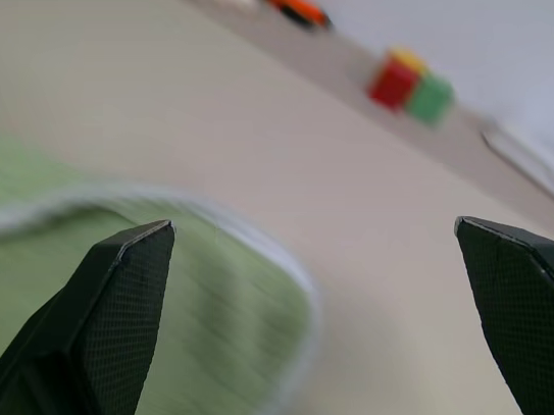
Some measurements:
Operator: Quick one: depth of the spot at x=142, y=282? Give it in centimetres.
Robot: I'd estimate 8.0 cm.
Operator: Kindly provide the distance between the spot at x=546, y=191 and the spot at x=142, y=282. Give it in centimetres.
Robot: ~46.1 cm
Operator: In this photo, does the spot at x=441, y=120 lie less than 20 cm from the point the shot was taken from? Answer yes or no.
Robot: no
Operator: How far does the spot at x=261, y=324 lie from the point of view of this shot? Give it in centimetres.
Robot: It's about 17.3 cm away.
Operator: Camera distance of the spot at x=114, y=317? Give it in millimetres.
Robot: Around 67 mm.
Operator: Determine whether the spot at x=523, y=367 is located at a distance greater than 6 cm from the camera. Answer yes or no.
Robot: yes
